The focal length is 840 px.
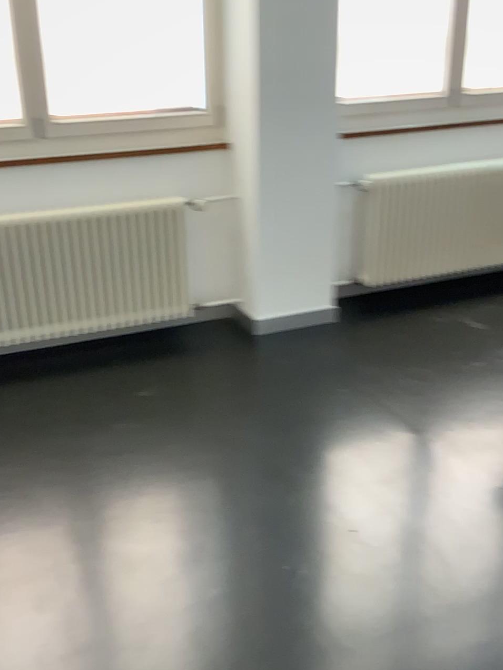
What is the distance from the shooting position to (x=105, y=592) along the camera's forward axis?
2380 mm

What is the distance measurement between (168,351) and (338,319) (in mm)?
982

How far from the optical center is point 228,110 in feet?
13.7

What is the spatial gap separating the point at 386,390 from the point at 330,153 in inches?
54.4

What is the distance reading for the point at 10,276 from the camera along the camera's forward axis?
12.7 feet

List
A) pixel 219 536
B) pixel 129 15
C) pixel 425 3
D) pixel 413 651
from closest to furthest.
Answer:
pixel 413 651 → pixel 219 536 → pixel 129 15 → pixel 425 3

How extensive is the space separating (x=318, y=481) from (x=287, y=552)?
0.44 metres

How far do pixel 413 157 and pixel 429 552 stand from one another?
2.74 m

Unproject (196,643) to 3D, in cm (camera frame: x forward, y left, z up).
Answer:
(218, 15, -82)

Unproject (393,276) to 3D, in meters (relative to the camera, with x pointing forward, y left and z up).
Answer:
(4.70, -0.79, 0.32)

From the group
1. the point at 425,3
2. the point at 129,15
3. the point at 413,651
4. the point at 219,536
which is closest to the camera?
the point at 413,651

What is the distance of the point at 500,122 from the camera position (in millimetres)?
4854

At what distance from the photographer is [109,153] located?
4.03 m

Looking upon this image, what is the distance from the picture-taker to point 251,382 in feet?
12.3

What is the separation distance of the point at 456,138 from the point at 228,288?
5.11 ft

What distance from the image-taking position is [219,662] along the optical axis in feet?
6.93

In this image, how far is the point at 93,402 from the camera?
357cm

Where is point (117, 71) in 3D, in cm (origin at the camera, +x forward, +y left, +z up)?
(404, 63, 124)

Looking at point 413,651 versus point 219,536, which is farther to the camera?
point 219,536

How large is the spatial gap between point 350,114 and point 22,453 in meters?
2.53

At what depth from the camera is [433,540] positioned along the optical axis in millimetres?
2609

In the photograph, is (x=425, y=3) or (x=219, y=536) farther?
(x=425, y=3)
